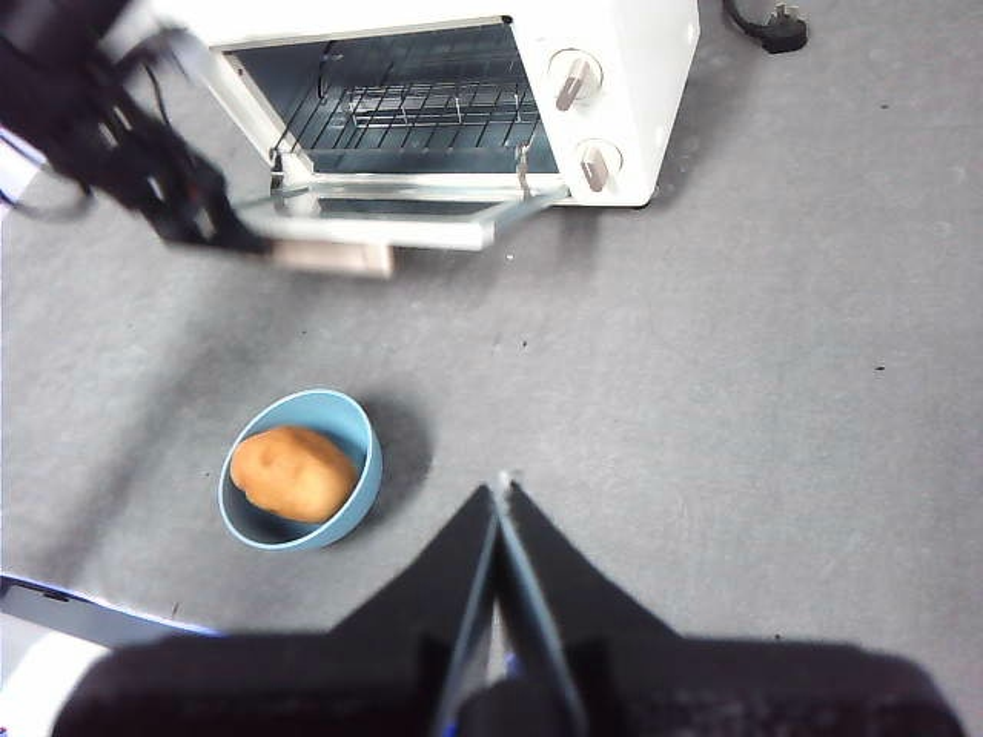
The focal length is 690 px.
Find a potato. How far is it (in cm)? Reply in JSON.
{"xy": [292, 472], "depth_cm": 47.7}
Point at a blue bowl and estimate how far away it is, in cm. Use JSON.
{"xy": [326, 410], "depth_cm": 53.0}
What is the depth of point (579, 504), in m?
0.47
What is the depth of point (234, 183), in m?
0.78
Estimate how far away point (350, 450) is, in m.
0.53
